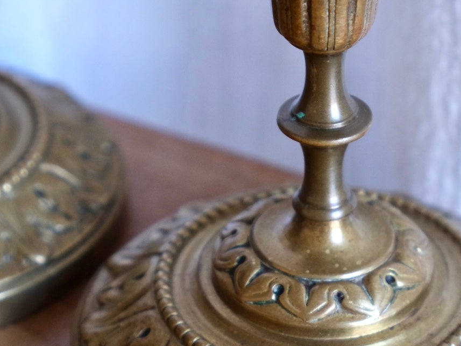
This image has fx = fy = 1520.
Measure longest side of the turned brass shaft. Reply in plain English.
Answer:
About 4.1cm.
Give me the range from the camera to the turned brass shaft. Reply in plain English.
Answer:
Depth: 37.9cm.
